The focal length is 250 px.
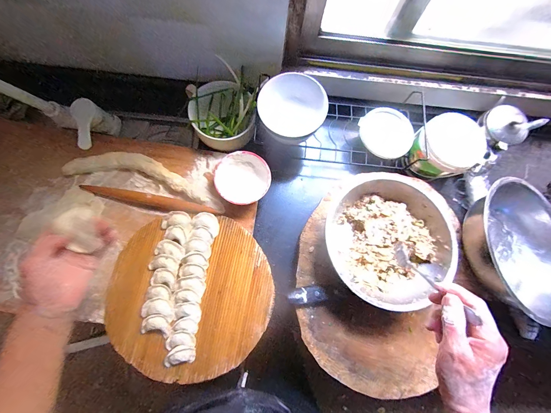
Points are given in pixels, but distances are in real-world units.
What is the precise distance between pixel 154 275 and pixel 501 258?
0.749 meters

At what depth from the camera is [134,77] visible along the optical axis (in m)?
0.588

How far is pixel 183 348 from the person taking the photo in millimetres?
479

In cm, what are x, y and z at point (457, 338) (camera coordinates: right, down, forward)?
(20.7, 15.0, 28.9)

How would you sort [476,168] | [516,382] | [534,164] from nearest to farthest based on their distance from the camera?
1. [476,168]
2. [534,164]
3. [516,382]

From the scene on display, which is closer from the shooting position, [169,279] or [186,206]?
[169,279]

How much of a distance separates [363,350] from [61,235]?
20.95 inches

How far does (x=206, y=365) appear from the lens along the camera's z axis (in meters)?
0.489

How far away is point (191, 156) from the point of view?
594mm

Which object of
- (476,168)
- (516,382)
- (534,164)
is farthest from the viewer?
(516,382)

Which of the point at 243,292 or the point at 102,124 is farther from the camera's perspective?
the point at 102,124

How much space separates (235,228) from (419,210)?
0.375 metres

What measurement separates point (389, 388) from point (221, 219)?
1.489 feet

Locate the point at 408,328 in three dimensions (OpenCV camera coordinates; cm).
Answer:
(25.9, 23.9, 49.5)

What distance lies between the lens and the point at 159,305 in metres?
0.486

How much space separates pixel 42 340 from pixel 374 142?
0.668 meters

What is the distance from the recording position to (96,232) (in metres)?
0.354

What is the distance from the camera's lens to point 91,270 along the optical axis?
1.208ft

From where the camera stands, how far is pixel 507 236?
1.938ft

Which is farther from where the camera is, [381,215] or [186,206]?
[186,206]

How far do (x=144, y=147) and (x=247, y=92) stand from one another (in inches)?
12.04

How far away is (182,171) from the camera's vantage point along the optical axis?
57.8 centimetres

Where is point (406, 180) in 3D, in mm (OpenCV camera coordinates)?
(289, -57, 560)
